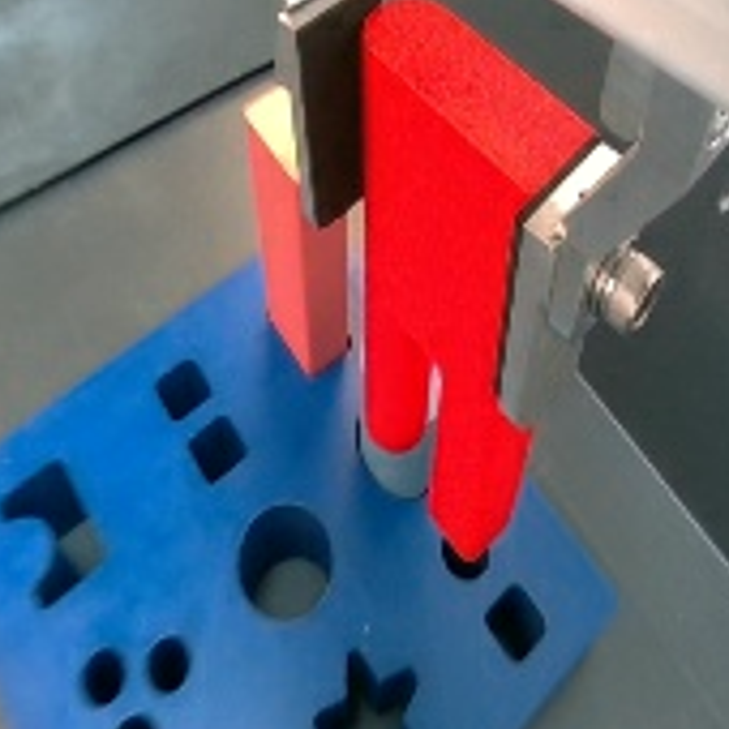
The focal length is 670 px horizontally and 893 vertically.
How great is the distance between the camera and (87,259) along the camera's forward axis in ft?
1.45

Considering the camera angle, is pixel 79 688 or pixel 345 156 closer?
pixel 345 156

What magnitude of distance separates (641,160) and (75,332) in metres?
0.39

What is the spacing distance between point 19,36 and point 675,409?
1.461 feet

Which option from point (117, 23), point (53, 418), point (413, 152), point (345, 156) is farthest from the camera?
point (117, 23)

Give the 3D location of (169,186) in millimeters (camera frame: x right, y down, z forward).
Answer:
(-133, -91, 470)

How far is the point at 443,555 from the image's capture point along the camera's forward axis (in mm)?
333

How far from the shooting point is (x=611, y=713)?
1.054ft

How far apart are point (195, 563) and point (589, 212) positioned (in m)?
0.24

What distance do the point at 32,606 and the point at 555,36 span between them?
342 millimetres

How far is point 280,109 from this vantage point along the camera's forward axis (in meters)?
0.28

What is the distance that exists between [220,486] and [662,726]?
0.23 metres

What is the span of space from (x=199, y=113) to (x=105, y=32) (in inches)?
2.83

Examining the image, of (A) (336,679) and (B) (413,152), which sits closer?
(B) (413,152)

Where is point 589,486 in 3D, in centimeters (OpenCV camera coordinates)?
(13.0, 5.3, 37.7)

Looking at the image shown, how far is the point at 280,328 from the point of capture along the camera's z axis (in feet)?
1.16

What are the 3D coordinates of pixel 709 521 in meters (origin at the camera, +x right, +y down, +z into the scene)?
(0.194, 0.066, 0.361)

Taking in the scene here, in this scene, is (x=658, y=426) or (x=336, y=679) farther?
(x=658, y=426)

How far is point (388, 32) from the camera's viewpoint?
0.14m

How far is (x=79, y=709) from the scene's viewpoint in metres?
0.27

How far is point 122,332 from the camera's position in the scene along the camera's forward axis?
41.7 centimetres

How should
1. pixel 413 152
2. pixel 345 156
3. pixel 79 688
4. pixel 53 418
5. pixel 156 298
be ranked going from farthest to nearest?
pixel 156 298
pixel 53 418
pixel 79 688
pixel 345 156
pixel 413 152

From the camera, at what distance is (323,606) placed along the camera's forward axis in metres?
0.29
